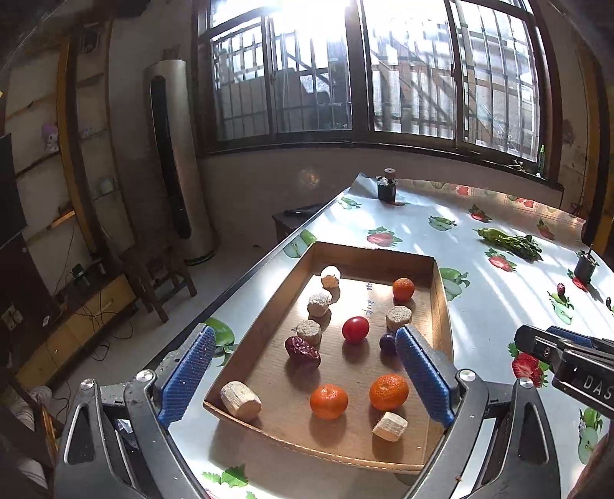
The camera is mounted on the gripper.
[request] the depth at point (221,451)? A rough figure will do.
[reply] 15 centimetres
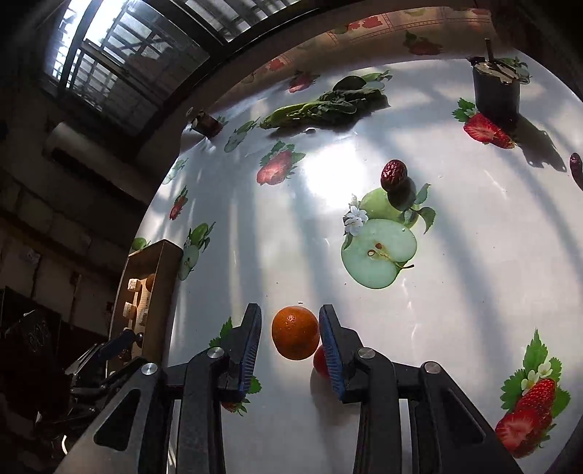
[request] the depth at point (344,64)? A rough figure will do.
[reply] 31 centimetres
